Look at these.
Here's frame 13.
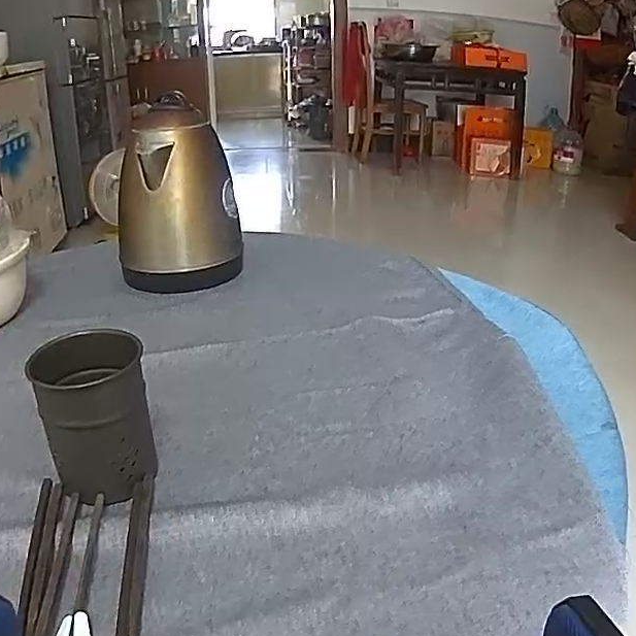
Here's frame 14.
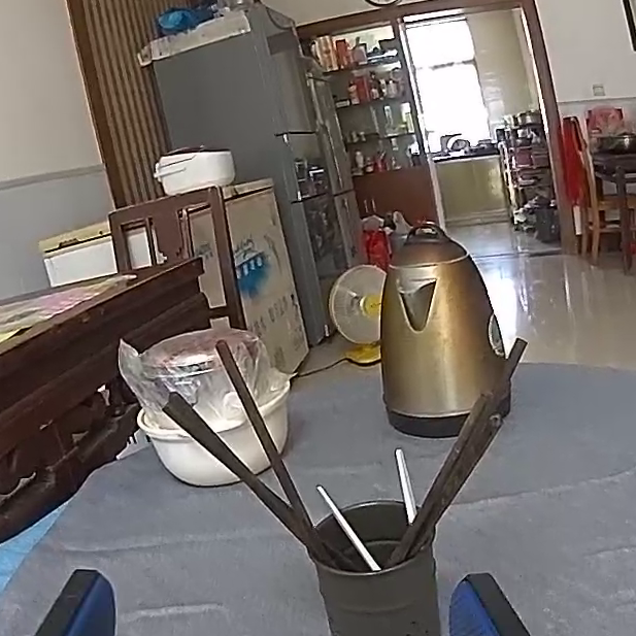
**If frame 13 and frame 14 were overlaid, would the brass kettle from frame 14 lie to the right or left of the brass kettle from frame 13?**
Right

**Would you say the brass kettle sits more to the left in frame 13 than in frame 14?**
Yes

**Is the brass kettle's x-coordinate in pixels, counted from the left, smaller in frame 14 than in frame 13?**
No

